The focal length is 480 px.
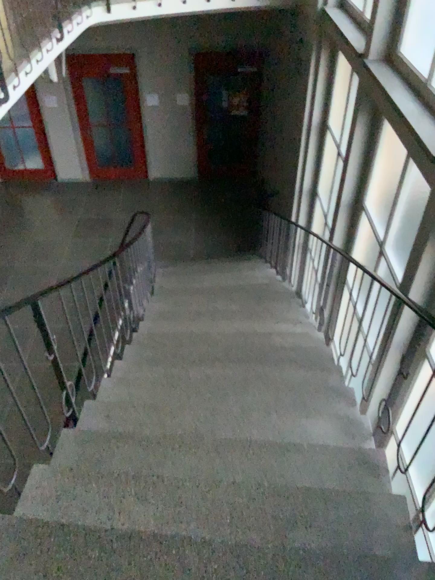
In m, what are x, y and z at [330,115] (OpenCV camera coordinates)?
(1.13, -1.67, 4.81)

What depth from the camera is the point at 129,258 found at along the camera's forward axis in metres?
4.22

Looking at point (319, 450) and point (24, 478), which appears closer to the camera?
point (24, 478)

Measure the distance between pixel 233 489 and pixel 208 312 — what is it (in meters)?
2.65

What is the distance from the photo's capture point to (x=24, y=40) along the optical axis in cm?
386

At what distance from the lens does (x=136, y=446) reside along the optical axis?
7.73ft

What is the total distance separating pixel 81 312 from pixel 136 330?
4.33ft

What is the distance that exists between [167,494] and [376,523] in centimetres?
84

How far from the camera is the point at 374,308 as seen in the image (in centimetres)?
409

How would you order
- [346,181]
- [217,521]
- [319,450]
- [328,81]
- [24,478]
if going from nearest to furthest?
[217,521] → [24,478] → [319,450] → [346,181] → [328,81]

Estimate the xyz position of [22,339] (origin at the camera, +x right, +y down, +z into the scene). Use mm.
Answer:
(-837, 242, 2092)

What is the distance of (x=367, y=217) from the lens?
13.4ft

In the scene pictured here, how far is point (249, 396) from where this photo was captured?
2959 mm

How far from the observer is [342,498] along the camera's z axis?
6.64 ft

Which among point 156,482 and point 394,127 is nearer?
point 156,482

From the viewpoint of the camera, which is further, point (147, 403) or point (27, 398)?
point (147, 403)

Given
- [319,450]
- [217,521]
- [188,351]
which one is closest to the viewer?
[217,521]

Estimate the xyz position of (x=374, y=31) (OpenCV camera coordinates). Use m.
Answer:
(1.15, -1.85, 3.56)

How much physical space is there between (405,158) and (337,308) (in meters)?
1.87

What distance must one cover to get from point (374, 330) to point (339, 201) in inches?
48.1

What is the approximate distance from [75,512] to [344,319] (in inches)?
126

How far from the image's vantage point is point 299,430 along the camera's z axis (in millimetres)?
2578

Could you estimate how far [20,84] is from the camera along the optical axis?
142 inches
